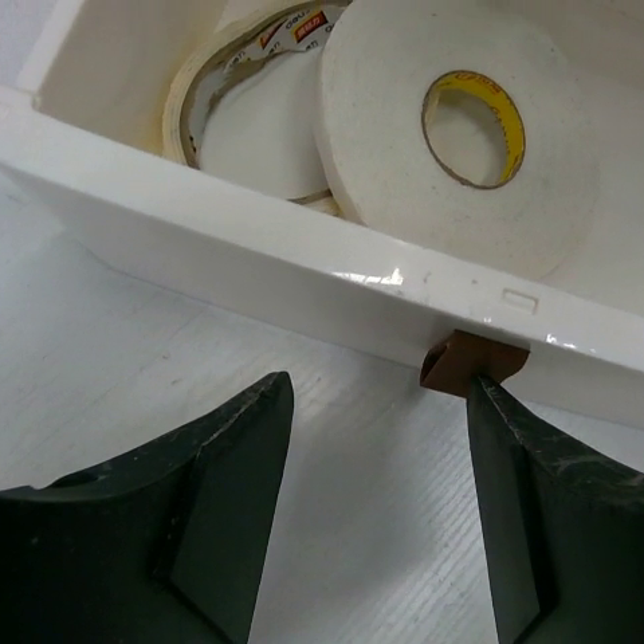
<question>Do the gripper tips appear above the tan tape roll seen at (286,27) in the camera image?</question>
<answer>no</answer>
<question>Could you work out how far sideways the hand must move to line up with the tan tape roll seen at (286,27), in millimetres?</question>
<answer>35 left</answer>
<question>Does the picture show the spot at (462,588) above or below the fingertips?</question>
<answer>below</answer>
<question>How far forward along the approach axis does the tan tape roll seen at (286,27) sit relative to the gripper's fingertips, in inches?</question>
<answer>4.7</answer>
